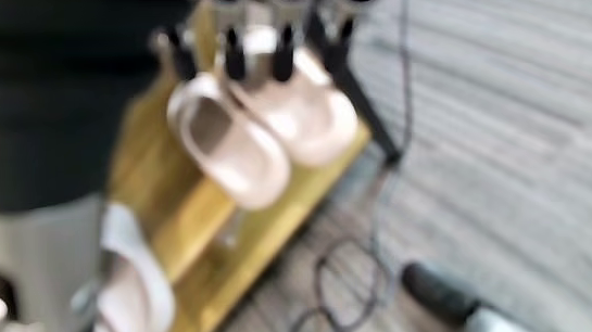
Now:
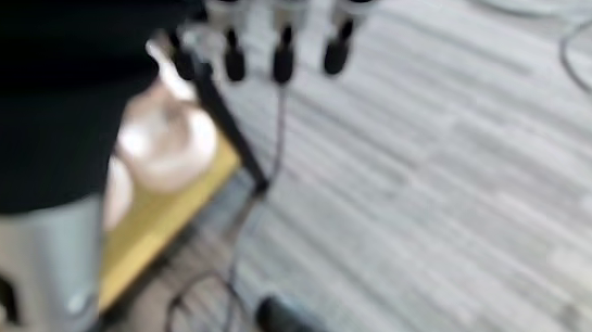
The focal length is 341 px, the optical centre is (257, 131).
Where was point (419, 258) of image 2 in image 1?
[590, 225]
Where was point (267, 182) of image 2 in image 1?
[399, 153]
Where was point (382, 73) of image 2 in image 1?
[529, 20]
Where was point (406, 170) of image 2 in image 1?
[569, 129]
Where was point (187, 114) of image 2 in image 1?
[326, 97]
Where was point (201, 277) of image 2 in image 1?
[340, 242]
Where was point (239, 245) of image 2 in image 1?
[376, 214]
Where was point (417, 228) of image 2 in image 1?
[586, 192]
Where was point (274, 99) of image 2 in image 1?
[397, 67]
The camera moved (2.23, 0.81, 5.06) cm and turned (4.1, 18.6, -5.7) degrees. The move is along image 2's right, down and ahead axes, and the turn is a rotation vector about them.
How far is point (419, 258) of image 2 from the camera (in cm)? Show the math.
In image 1: (590, 225)
Lens distortion: small
Corrected for the turn = (590, 225) rotated by (-4.1, -18.6, 5.7) degrees = (417, 251)
Disparity in y = 251 − 258 = -7 px, too small to triangulate
Depth ≈ 56.1 cm
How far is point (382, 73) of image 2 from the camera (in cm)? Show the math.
In image 1: (529, 20)
Lens distortion: small
Corrected for the turn = (529, 20) rotated by (-4.1, -18.6, 5.7) degrees = (385, 80)
Disparity in y = 80 − 73 = 7 px, too small to triangulate
Depth ≈ 75.4 cm
